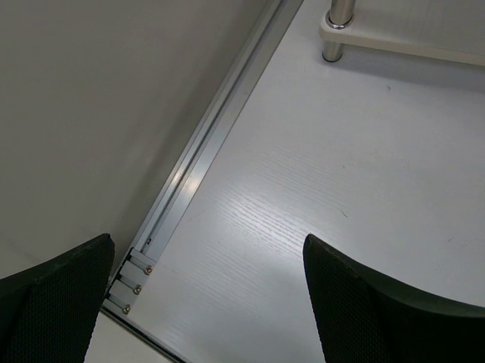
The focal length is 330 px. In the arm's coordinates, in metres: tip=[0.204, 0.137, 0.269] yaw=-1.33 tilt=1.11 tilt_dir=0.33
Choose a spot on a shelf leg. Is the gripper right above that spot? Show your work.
Shelf leg: pixel (340, 16)
Where the gripper would land: (253, 262)
Offset right in the picture ~ 0.106 m
Offset up in the picture ~ 0.262 m
Picture right, in the arm's axes = (cos(yaw), sin(yaw)) = (cos(-1.33), sin(-1.33)) = (0.238, -0.971)
Picture up, in the arm's axes = (-sin(yaw), cos(yaw)) = (0.971, 0.238)
Move = offset right * picture right + offset up * picture up = 0.106 * (0.238, -0.971) + 0.262 * (0.971, 0.238) = (0.280, -0.041) m
New position = tip + move = (0.204, 0.137) + (0.280, -0.041) = (0.484, 0.096) m
Distance to move = sqrt(0.280**2 + (-0.041)**2) = 0.283 m
Lined up (within 0.02 m)? 0.283 >= 0.02, so no
